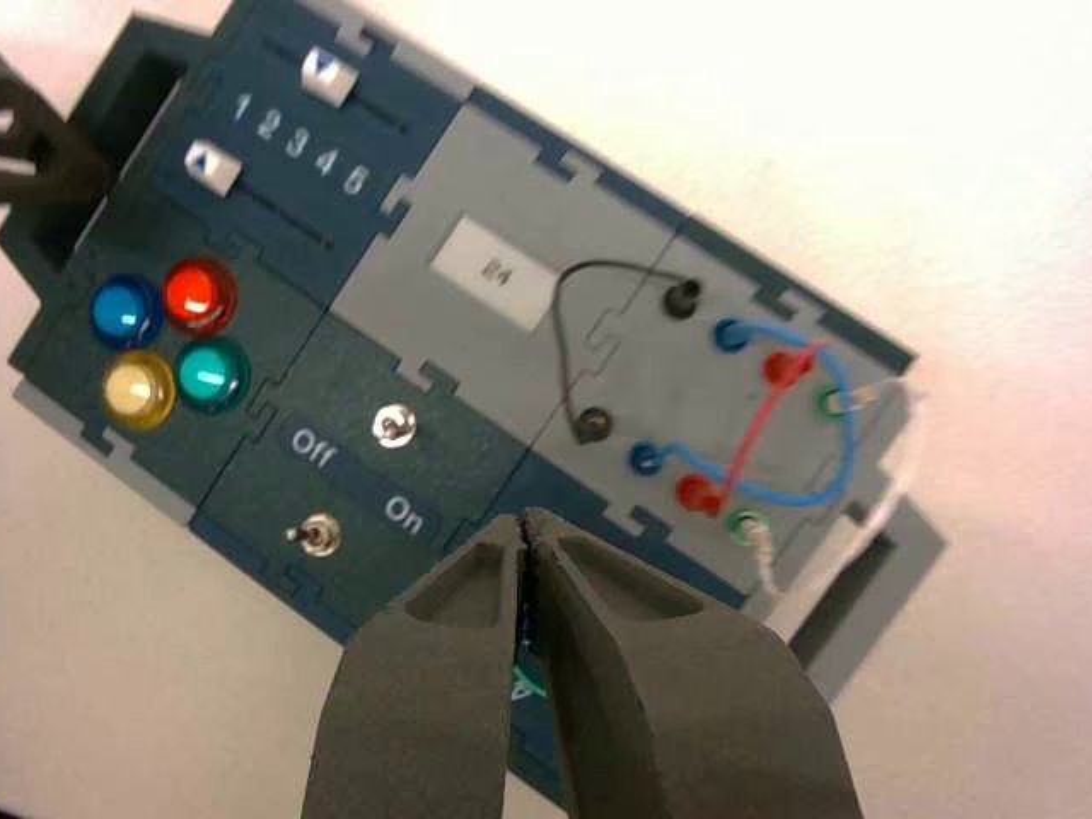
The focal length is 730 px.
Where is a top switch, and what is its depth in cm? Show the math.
Position in the image: (326, 75)
Opposite edges: (302, 63), (350, 90)
Size in pixels = sqrt((350 - 302)**2 + (90 - 63)**2) = 55 px
Physical size ~ 2.0 cm
Distance from the camera = focal length * physical size / size in pixels = 730 * 2.0 / 55 = 26.5 cm
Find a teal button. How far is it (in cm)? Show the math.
Position in the image: (210, 362)
Opposite edges: (178, 375), (249, 375)
Size in pixels = 249 - 178 = 71 px
Physical size ~ 2.9 cm
Distance from the camera = focal length * physical size / size in pixels = 730 * 2.9 / 71 = 29.8 cm
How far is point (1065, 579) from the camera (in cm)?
33.7
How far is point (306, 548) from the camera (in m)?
0.292
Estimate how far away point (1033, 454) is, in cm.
34.0
